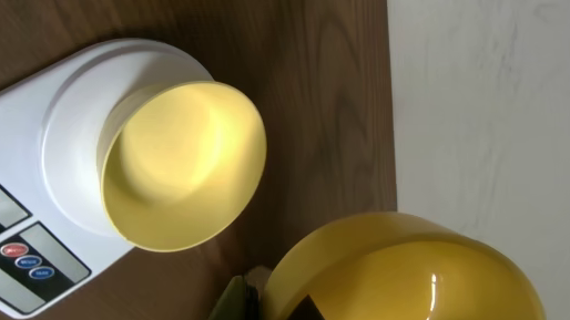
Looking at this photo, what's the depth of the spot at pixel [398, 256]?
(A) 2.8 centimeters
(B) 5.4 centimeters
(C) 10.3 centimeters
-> C
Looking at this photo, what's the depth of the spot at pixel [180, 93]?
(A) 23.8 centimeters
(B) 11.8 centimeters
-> A
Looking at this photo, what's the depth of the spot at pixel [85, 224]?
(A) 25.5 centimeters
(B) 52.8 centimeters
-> A
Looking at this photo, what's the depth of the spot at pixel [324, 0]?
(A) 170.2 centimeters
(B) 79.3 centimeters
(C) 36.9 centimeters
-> C
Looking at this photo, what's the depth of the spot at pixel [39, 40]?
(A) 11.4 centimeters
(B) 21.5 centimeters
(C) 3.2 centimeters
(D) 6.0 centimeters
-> B
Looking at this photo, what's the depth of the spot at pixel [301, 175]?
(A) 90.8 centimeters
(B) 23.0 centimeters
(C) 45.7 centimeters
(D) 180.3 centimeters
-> C
